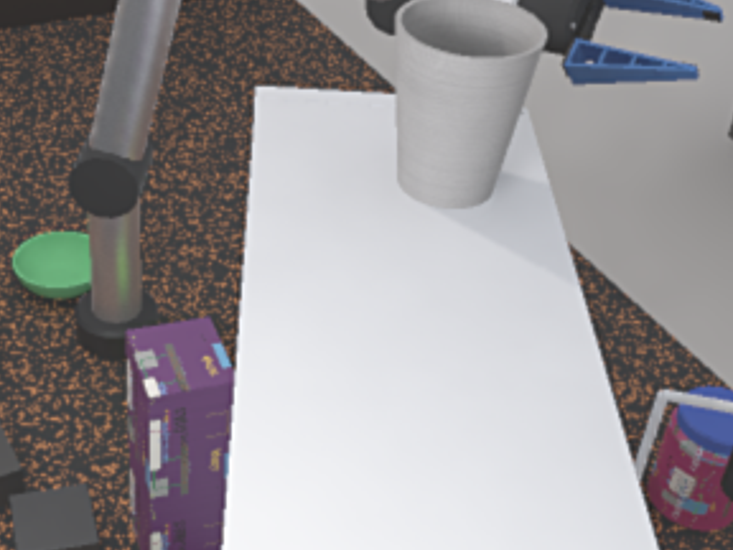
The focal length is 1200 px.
So which is further, the bowl at (54, 263) or the box at (54, 528)? Answer in JSON.
=> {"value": "bowl"}
So which is further, point (678, 497) or point (360, 464)? Answer in JSON.
=> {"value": "point (678, 497)"}
So which is further, point (123, 324) or point (225, 378)? Answer in JSON.
=> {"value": "point (123, 324)"}
So which is further, point (337, 189) or point (90, 362)? Answer in JSON.
=> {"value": "point (90, 362)"}
How far back from the lens is point (169, 357)? Give it in cm. Answer in JSON.
=> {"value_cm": 84.2}
